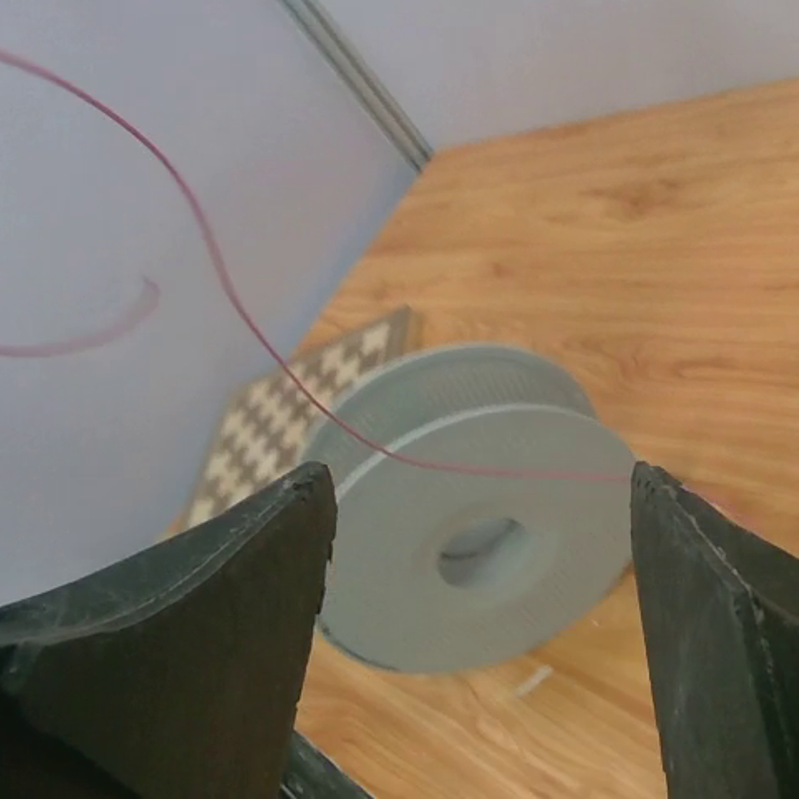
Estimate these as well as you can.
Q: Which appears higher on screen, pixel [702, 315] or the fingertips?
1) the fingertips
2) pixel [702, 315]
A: 2
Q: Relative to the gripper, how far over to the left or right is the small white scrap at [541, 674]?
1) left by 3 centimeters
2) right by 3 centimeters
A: 2
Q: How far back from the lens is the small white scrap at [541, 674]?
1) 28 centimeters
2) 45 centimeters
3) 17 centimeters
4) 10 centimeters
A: 2
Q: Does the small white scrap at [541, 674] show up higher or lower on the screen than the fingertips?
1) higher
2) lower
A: 2
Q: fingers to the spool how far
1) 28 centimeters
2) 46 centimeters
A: 1
